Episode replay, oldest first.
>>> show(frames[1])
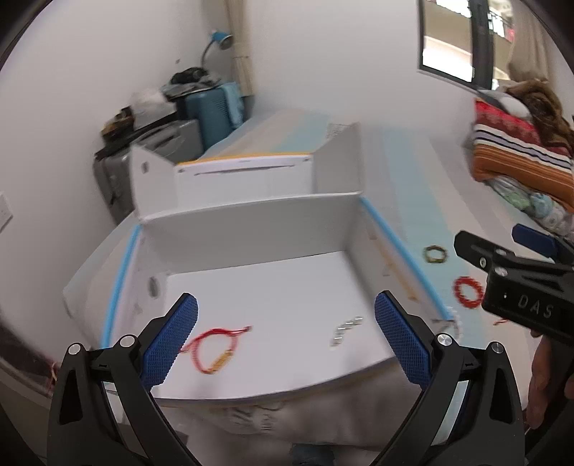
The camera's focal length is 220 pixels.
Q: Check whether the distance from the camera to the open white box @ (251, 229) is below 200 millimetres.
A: No
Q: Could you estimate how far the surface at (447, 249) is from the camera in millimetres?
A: It's roughly 386 millimetres from the lens.
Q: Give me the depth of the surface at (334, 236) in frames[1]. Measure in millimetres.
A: Around 362 millimetres.
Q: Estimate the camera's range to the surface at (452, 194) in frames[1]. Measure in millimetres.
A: The camera is 598 millimetres from the surface at (452, 194) in frames[1].
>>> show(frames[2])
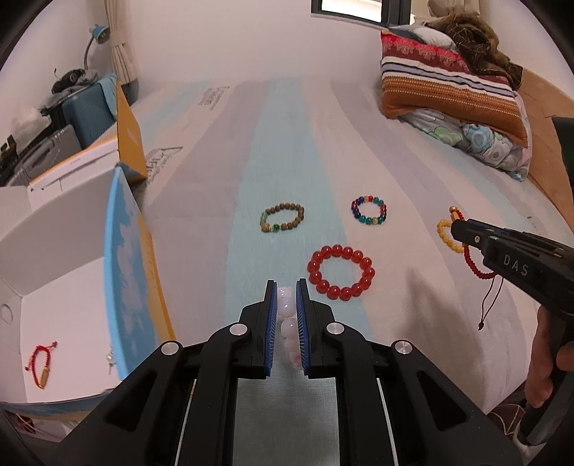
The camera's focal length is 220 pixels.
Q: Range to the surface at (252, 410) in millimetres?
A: 148 millimetres, roughly.
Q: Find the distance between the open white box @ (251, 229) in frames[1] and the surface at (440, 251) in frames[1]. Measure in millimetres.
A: Best guess: 385 millimetres.
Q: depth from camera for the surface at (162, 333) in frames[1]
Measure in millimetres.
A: 74 millimetres, roughly.
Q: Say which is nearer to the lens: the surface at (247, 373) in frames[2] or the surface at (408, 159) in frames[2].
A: Should be the surface at (247, 373) in frames[2].
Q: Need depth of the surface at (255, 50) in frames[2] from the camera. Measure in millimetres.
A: About 804 millimetres.
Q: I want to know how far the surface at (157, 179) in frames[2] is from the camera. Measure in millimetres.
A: Approximately 375 millimetres.
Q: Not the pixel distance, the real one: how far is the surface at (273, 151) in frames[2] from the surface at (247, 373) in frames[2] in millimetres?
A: I get 450 millimetres.
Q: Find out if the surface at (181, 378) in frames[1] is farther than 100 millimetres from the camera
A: Yes
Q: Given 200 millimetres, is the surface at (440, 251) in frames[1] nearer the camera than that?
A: No
